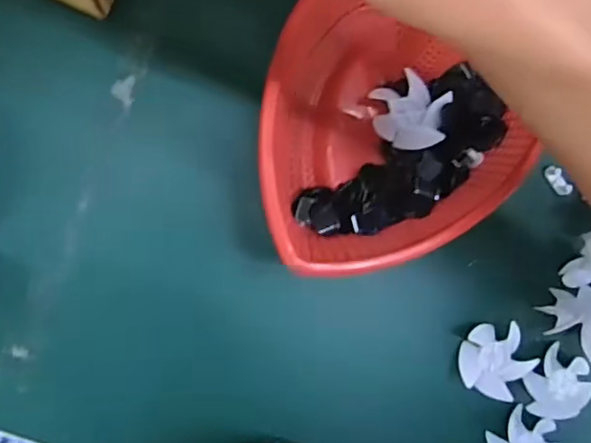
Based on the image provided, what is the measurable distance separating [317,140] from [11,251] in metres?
0.17

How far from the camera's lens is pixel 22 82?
30.0cm

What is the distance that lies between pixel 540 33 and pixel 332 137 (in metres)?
0.18

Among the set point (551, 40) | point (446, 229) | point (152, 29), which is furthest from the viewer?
point (152, 29)

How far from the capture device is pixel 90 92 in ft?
1.00

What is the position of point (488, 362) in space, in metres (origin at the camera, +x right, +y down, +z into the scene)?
(0.107, 0.078, 0.327)

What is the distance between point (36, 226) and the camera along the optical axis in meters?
0.30

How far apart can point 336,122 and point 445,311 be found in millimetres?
126

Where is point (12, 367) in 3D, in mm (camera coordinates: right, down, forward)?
(-143, 74, 298)

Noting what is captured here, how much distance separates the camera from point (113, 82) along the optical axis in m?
0.30

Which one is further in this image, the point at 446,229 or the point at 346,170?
the point at 346,170

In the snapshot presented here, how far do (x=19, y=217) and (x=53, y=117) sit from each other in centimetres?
5.4

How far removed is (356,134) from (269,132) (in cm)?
6.9

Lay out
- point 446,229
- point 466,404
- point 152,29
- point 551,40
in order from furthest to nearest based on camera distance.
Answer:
point 466,404
point 152,29
point 446,229
point 551,40

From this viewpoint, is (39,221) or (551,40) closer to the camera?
(551,40)

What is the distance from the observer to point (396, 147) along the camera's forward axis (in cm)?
30.7

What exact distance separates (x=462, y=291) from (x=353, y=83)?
0.436ft

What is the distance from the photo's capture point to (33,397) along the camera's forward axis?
300 mm

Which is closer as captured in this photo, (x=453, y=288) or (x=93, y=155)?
(x=93, y=155)

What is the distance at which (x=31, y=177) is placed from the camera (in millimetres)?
303

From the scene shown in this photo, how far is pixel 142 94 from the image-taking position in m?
0.31

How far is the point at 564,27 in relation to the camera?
140 millimetres

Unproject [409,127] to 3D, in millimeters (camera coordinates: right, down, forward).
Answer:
(59, -48, 306)
